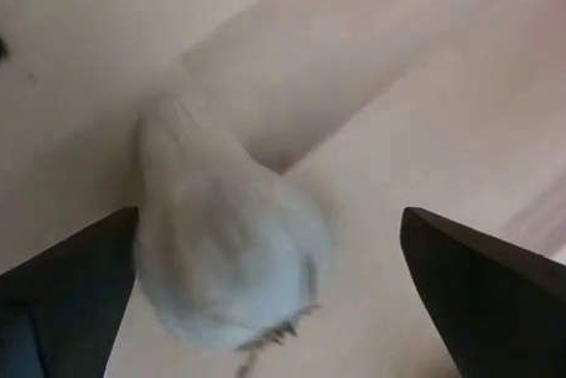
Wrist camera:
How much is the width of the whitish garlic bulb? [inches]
I'd say 2.1 inches.
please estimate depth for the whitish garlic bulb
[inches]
Roughly 3.7 inches from the viewpoint.
